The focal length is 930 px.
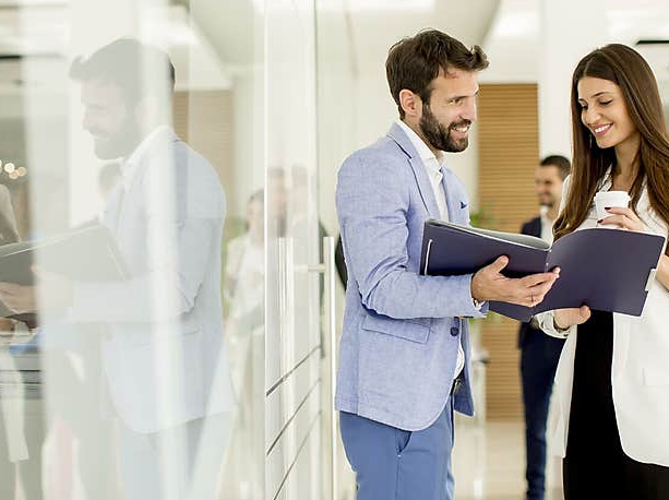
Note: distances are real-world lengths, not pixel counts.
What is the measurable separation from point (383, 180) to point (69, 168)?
67cm

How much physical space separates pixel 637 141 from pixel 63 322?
1.24 m

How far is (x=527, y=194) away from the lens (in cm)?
799

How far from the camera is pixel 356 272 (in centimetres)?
185

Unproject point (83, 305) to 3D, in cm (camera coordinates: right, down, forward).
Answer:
(-38, 8, 139)

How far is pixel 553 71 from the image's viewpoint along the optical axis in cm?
483

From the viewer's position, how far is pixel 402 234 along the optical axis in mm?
1820

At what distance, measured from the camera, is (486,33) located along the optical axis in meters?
6.78

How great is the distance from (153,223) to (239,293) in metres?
0.26

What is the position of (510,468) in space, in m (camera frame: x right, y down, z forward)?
(1.09, 1.36, 5.75)

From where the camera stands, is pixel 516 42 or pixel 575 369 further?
pixel 516 42

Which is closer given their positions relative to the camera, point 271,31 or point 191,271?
point 191,271

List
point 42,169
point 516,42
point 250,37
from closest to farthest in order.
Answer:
point 42,169, point 250,37, point 516,42

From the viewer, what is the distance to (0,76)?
1.35 meters

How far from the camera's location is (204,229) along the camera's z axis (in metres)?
1.52

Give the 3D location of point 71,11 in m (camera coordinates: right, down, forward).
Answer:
(-0.39, -0.36, 1.38)

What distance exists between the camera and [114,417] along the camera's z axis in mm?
1413

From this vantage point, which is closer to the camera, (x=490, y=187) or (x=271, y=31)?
(x=271, y=31)

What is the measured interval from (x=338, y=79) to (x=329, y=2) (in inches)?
34.3

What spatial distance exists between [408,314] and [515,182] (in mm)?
6443

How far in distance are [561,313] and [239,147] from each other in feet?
2.50

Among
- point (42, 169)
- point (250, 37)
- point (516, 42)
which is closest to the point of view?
point (42, 169)

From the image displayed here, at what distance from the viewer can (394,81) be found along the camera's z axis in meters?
2.00
